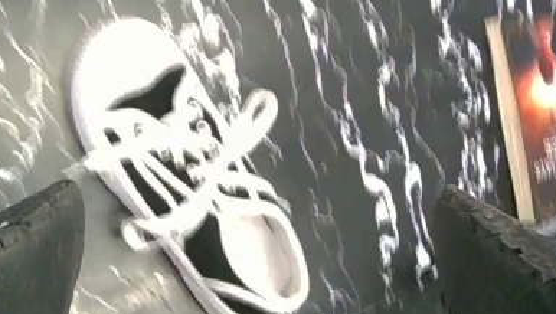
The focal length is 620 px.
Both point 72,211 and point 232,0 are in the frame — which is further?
point 232,0

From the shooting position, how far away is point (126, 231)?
0.46 m

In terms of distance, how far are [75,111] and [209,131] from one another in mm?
100

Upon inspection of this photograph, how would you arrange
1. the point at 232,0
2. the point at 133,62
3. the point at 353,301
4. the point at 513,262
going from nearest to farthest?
the point at 513,262 < the point at 133,62 < the point at 232,0 < the point at 353,301

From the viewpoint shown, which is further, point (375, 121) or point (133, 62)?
point (375, 121)

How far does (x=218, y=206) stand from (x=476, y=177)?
311mm

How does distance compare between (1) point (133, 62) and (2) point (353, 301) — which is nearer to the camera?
(1) point (133, 62)

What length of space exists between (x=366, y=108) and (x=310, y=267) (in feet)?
0.50

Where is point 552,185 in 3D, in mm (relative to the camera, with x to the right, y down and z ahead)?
(291, 29, 666)

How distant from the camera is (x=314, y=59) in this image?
1.807 feet

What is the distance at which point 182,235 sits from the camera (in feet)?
1.43

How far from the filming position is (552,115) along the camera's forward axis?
67.5 cm

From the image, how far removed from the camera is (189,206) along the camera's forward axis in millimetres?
424

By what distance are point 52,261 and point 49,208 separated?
1.1 cm

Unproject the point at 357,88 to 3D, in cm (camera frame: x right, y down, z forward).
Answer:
(7.3, -6.3, 57.0)

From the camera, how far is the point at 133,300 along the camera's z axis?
1.530 ft

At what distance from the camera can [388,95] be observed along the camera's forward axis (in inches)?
23.03

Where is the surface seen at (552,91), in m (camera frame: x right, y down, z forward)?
(0.299, -0.072, 0.679)

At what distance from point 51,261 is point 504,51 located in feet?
2.02

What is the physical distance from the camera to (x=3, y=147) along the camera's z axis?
429 mm

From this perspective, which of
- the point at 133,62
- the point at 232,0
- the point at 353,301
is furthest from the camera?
the point at 353,301

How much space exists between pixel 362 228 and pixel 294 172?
8.5 cm

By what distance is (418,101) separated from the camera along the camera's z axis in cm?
60.2
